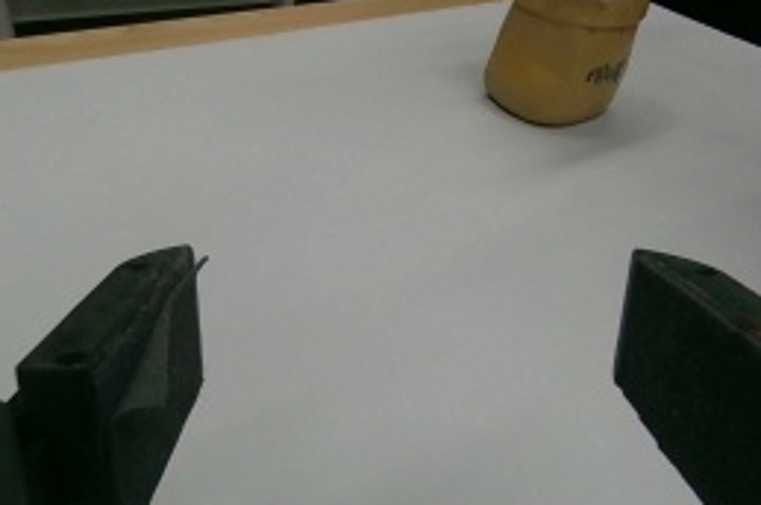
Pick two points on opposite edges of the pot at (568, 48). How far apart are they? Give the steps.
Actual size ≈ 7.3 cm
Opposite edges: (512, 2), (631, 47)
Apparent size = √((631 - 512)² + (47 - 2)²) = 127 px
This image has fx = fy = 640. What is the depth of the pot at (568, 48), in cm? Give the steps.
Depth = focal length × actual size / apparent size = 640 × 7.3 / 127 = 36.8 cm
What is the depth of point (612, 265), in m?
0.284
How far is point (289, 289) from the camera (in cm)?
25.0
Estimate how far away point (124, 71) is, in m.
0.383
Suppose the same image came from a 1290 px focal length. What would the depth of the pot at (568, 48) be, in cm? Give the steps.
Depth = focal length × actual size / apparent size = 1290 × 7.3 / 127 = 74.1 cm
